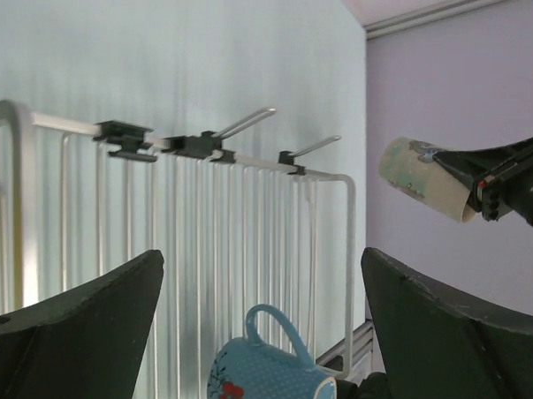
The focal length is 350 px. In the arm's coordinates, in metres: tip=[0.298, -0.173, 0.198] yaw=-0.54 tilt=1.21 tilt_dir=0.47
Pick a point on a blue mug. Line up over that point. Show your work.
Blue mug: at (259, 384)
Where the gripper would land: (59, 244)
Gap right in the picture: about 0.127 m
Gap up in the picture: about -0.128 m
Picture right, in the arm's axes = (cos(yaw), sin(yaw)) = (cos(-0.54), sin(-0.54)) = (0.858, -0.514)
Picture up, in the arm's axes = (-sin(yaw), cos(yaw)) = (0.514, 0.858)
Move = gap right * picture right + gap up * picture up = 0.127 * (0.858, -0.514) + (-0.128) * (0.514, 0.858) = (0.043, -0.175) m
Goal = tip + move = (0.298, -0.173) + (0.043, -0.175) = (0.341, -0.348) m
Distance to move = sqrt(0.043^2 + (-0.175)^2) = 0.180 m
Lined up already (within 0.02 m)? 0.180 >= 0.02, so no
